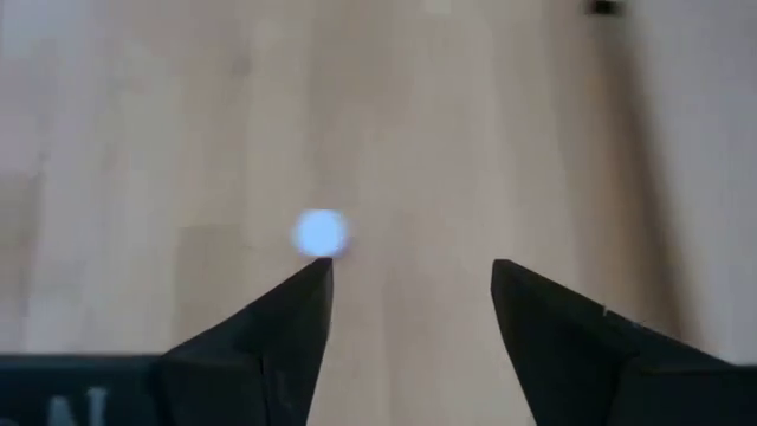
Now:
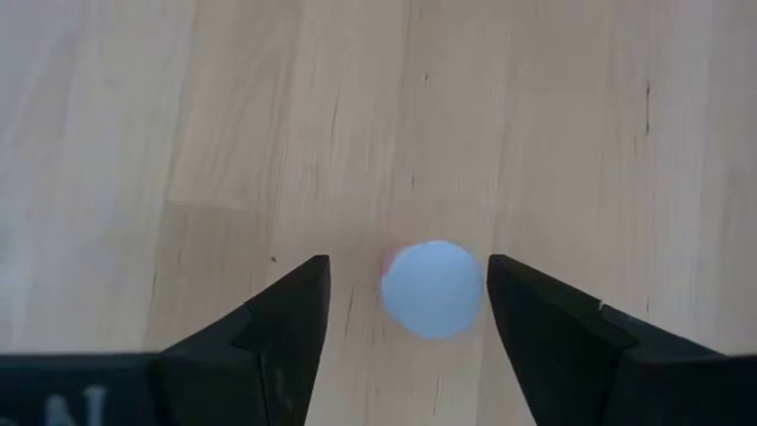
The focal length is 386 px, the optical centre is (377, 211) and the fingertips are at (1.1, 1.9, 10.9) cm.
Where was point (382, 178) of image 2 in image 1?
[306, 194]
